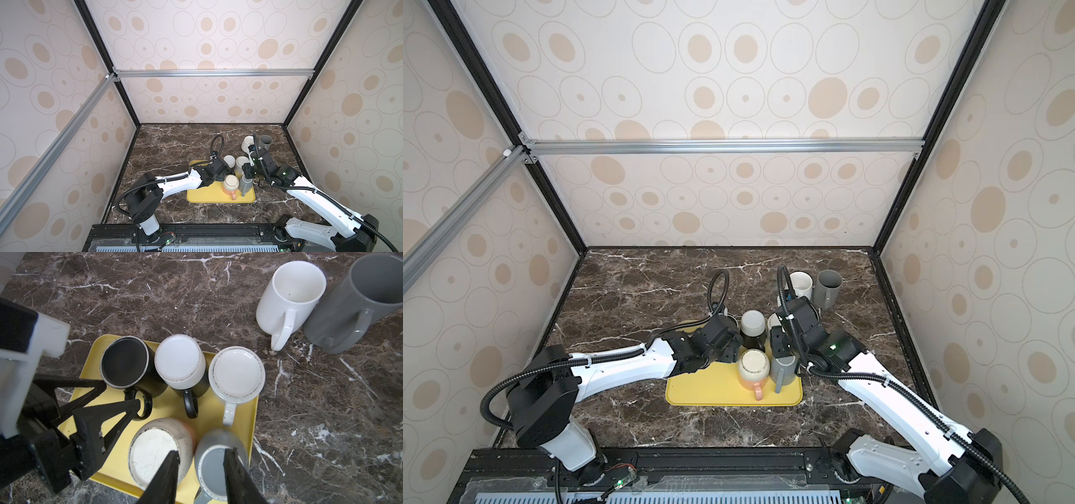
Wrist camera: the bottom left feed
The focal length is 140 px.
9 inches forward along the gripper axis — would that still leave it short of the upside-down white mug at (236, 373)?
no
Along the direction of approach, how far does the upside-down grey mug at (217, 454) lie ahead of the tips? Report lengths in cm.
approx. 4.5 centimetres
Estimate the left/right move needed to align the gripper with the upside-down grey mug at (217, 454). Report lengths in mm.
21 millimetres right
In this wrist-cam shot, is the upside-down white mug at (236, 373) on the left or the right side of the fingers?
right
